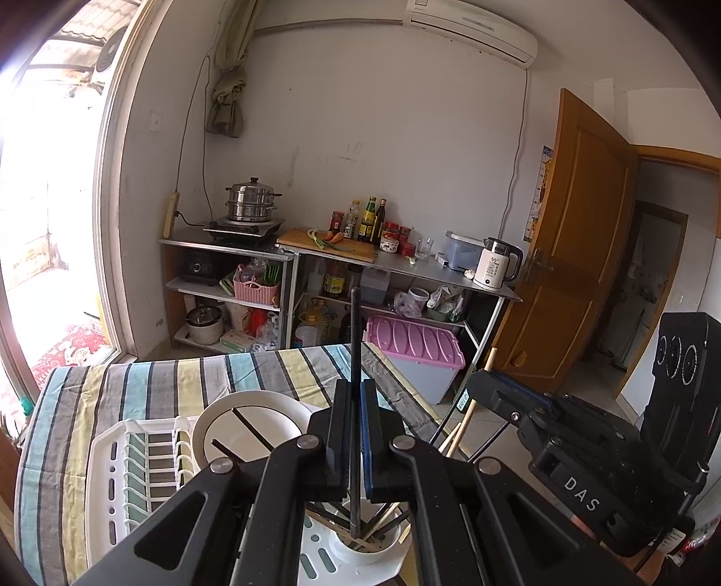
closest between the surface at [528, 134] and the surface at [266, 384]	surface at [266, 384]
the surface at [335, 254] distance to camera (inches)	45.6
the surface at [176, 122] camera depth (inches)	34.3
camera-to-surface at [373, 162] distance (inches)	54.8
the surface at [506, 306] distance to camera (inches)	54.0
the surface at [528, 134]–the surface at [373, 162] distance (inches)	40.6
